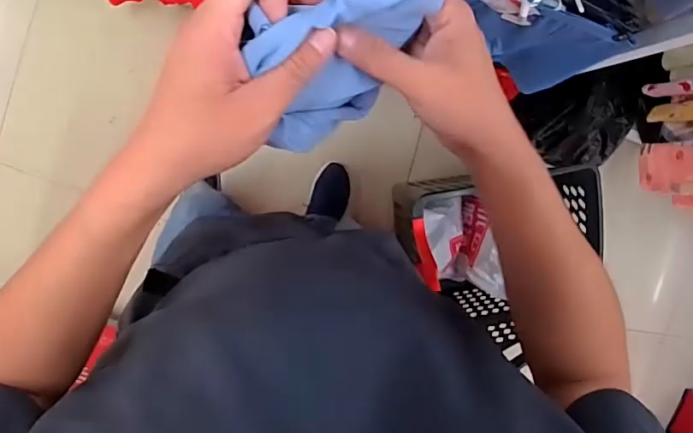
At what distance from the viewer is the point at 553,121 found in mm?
1310

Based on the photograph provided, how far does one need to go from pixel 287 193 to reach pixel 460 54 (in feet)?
3.709

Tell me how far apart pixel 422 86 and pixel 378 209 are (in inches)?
46.53

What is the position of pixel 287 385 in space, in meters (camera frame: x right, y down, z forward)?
(-0.027, 0.091, 0.273)

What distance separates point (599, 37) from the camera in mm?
662

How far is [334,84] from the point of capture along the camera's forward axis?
0.321 m

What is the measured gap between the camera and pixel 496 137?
1.018ft

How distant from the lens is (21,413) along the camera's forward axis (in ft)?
0.913

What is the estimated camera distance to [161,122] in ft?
0.863

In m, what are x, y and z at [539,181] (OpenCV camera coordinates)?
(0.127, -0.018, 0.329)

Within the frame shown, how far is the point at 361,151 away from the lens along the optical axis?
1.425 m

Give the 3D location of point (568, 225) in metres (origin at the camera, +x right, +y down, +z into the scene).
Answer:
(0.152, 0.012, 0.338)

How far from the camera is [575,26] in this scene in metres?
0.660

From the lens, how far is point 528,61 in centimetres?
86.7
